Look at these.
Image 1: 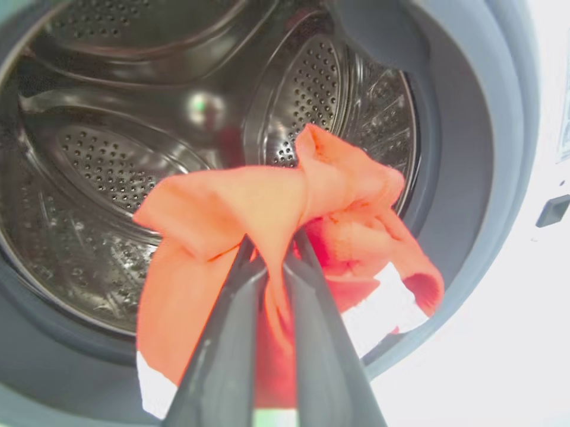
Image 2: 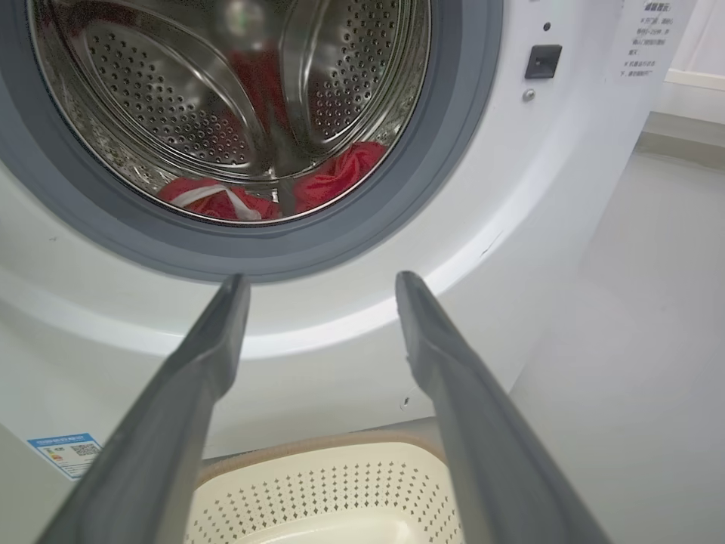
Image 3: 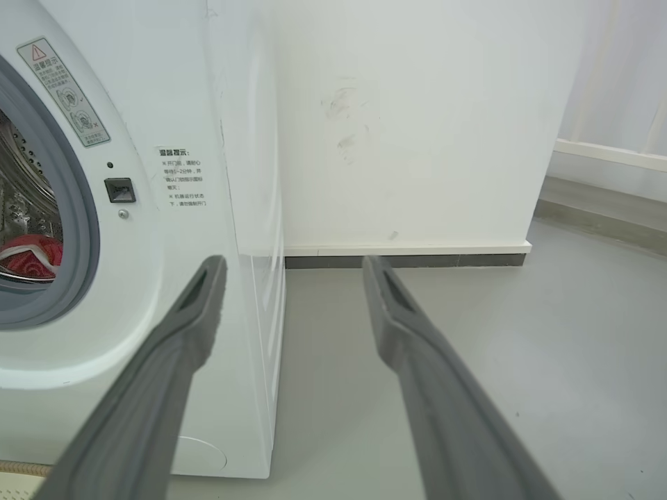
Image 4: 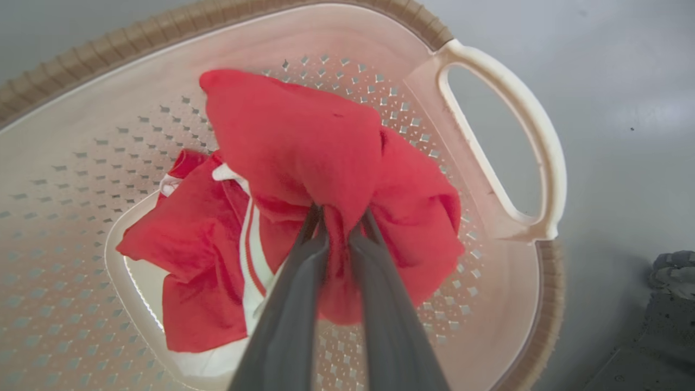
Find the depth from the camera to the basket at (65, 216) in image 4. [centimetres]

16.6 cm.

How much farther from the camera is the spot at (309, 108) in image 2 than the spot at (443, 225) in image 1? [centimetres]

38.4 cm.

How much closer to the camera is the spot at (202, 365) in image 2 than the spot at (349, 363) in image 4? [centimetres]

13.0 cm.

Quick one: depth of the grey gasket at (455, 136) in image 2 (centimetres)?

28.9 cm.

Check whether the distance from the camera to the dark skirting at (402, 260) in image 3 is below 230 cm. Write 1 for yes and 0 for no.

1

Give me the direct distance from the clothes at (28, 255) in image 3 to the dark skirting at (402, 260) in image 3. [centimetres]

87.6 cm.

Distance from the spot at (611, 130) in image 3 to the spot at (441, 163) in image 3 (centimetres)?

87.1 cm.

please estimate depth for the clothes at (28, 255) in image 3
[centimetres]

46.7 cm.

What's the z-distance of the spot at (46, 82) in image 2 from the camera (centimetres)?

24.2 cm.

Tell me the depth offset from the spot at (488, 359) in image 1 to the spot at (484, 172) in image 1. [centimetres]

-8.9 cm.

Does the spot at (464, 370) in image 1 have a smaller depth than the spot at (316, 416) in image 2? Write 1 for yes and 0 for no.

1

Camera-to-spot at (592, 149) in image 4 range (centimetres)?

34.8 cm.

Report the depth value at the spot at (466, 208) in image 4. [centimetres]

20.7 cm.

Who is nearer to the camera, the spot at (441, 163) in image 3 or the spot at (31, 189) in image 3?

The spot at (31, 189) in image 3.

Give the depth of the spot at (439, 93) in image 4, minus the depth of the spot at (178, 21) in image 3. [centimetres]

-2.8 cm.

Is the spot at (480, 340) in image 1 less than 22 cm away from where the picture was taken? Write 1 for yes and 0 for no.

0

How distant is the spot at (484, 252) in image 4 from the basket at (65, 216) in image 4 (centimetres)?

29.1 cm.

